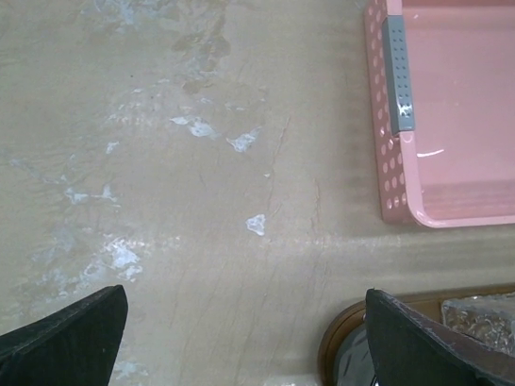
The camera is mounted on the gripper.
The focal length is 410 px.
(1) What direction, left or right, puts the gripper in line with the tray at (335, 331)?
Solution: For the tray at (335, 331), it's right.
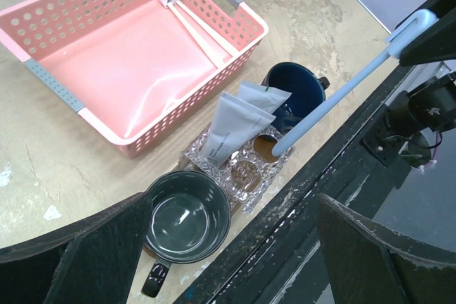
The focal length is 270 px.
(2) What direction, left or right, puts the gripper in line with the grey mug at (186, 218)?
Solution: For the grey mug at (186, 218), it's left.
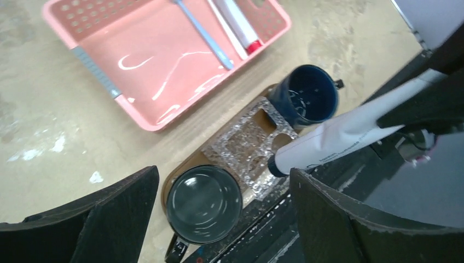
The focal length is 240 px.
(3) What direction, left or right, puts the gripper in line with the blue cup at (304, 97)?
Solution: For the blue cup at (304, 97), it's right.
